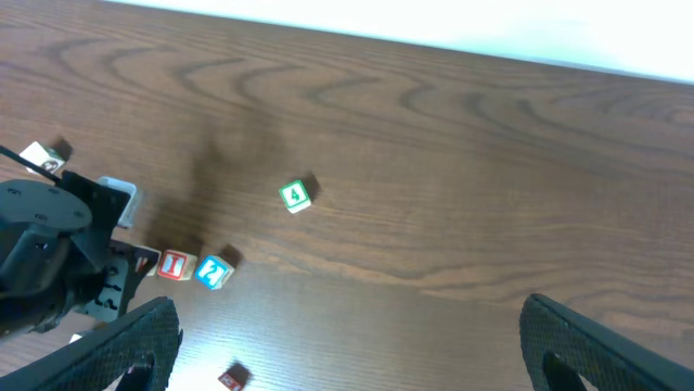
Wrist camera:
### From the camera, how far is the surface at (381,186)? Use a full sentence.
By my estimate, the surface at (381,186) is 47.5 centimeters from the camera.

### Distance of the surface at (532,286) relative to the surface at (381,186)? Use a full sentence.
From the surface at (381,186) to the surface at (532,286) it is 23.1 centimeters.

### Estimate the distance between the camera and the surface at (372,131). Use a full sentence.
Along the camera's viewing axis, the surface at (372,131) is 49.1 centimeters out.

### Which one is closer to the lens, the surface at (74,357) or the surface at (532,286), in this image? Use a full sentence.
Comparing the surface at (74,357) and the surface at (532,286), the smaller distance from the camera belongs to the surface at (74,357).

